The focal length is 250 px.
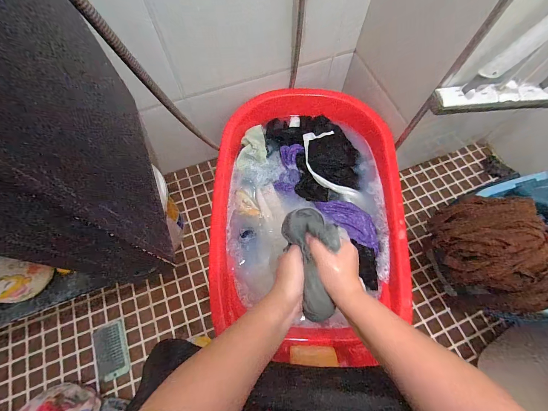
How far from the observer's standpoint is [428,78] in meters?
0.564

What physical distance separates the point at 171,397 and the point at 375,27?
84.9cm

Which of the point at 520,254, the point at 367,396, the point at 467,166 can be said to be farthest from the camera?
the point at 467,166

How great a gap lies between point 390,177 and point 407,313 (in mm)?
343

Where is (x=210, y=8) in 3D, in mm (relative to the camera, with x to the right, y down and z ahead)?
(-181, -563, 724)

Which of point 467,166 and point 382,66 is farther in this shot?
point 467,166

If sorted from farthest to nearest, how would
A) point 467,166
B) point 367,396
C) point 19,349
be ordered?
point 467,166, point 19,349, point 367,396

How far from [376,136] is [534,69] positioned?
1.046 ft

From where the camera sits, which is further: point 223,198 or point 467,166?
point 467,166

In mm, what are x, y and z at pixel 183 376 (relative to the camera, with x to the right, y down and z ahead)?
(-101, 191, 282)

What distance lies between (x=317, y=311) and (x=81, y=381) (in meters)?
0.754

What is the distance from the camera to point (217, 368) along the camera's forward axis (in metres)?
0.295

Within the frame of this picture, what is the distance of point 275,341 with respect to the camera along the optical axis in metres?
0.348

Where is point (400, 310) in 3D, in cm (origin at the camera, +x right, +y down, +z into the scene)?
(27.6, 22.9, 55.0)

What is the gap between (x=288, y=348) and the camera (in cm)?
52.2

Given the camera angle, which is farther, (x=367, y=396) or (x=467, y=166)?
(x=467, y=166)

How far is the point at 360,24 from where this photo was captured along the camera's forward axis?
680 millimetres

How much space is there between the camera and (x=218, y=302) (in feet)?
1.821

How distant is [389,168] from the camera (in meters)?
0.694

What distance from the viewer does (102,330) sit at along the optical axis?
2.341ft

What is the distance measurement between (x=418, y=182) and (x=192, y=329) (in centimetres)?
90.5

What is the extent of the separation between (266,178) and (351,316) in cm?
44.8

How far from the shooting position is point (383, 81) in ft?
2.281
